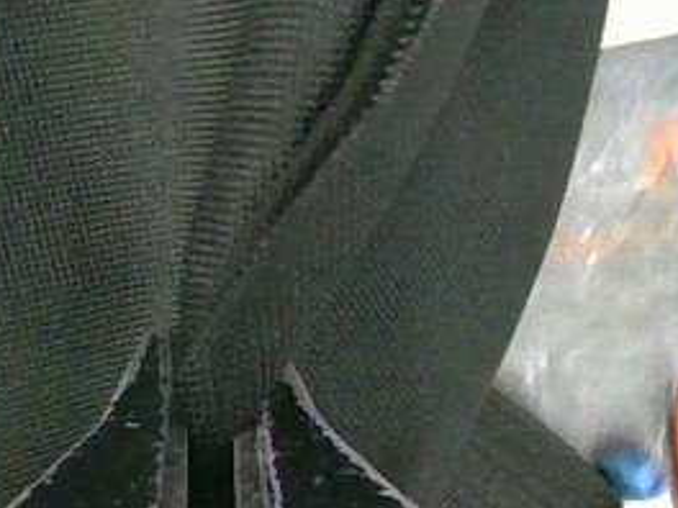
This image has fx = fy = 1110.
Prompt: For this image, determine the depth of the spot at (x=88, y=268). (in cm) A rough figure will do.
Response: About 18 cm

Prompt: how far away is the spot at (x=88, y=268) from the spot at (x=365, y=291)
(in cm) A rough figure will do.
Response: About 5 cm

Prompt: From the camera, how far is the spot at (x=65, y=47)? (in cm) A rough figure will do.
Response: About 18 cm

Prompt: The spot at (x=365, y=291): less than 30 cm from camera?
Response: Yes

